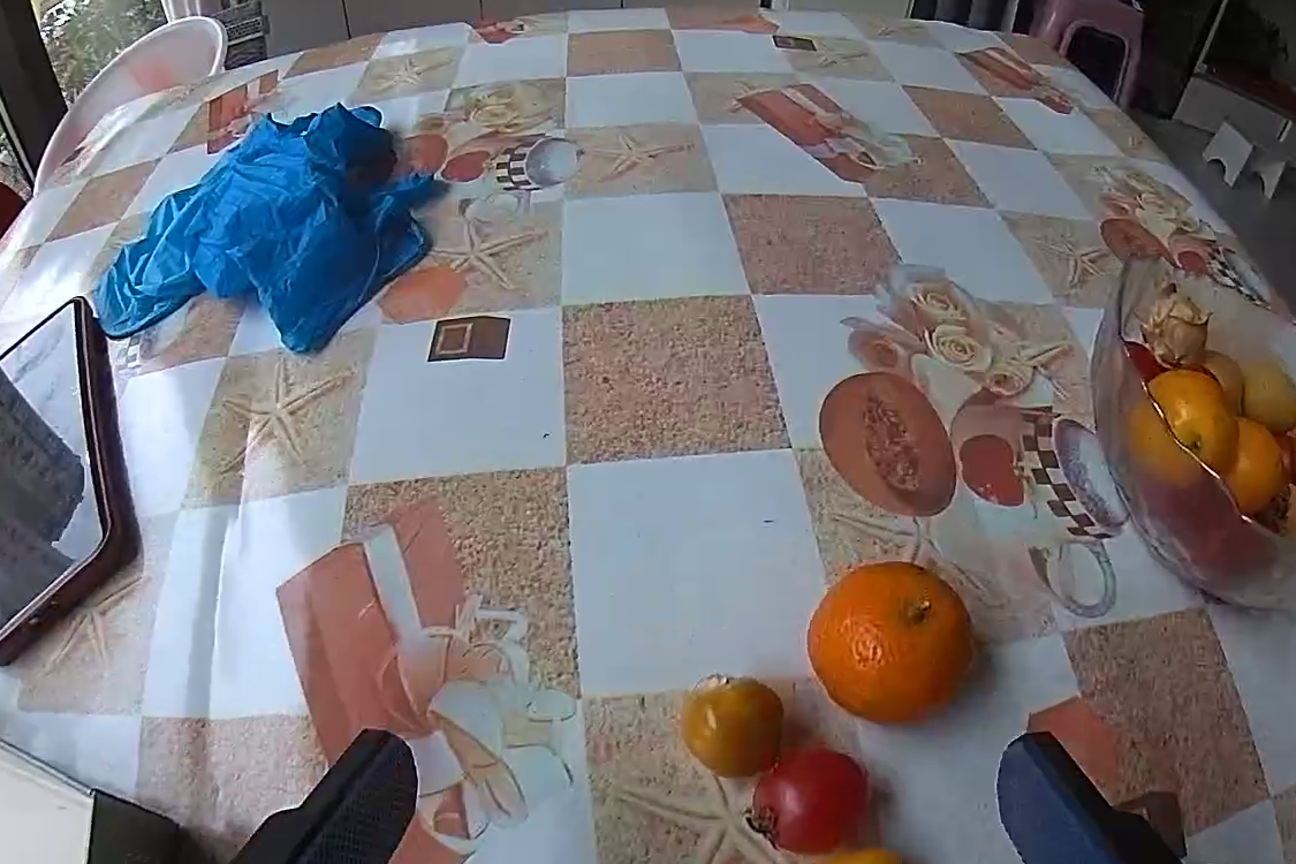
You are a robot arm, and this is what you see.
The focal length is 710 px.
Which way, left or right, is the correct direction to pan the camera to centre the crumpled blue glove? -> left
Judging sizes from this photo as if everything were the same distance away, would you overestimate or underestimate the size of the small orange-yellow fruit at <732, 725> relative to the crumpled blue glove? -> overestimate
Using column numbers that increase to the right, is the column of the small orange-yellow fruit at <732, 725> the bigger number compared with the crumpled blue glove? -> yes
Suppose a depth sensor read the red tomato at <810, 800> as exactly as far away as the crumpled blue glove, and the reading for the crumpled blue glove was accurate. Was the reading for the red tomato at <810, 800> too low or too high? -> too high
